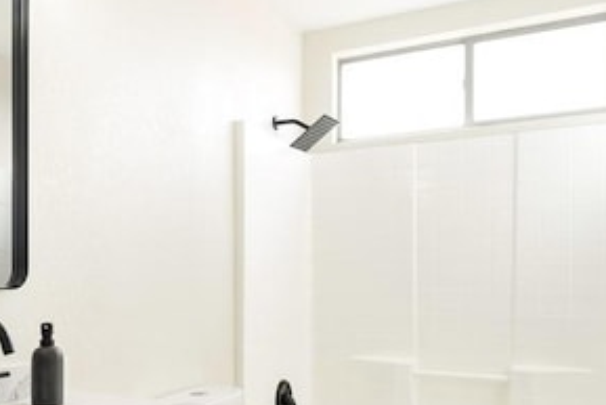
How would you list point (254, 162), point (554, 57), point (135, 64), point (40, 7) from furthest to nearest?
point (554, 57)
point (254, 162)
point (135, 64)
point (40, 7)

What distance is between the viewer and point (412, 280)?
3255 mm

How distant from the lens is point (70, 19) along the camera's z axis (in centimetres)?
181

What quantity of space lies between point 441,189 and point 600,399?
110cm

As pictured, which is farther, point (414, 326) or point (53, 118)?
point (414, 326)

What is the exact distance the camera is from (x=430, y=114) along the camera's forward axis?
11.5ft

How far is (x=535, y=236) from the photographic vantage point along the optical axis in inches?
123

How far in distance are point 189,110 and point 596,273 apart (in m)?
1.82

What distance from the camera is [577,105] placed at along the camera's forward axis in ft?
10.8

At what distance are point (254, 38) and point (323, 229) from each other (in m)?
0.98

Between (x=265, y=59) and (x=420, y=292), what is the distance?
1.28 m

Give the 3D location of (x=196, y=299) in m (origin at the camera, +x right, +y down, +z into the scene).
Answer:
(-0.38, 0.34, 2.35)

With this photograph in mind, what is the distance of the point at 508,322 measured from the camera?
309 cm

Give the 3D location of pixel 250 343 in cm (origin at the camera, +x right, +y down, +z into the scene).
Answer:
(-21, 57, 267)

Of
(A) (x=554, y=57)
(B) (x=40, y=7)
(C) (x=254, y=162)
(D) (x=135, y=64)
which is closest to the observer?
(B) (x=40, y=7)

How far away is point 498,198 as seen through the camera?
317cm

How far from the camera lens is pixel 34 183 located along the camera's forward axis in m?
1.62

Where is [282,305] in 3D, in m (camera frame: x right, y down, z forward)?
(-0.10, 0.47, 3.04)

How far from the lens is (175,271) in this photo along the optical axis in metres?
2.22

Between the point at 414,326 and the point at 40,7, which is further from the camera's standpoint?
the point at 414,326

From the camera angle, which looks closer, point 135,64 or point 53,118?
point 53,118

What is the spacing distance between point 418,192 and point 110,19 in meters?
1.78

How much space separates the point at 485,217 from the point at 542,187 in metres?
0.25
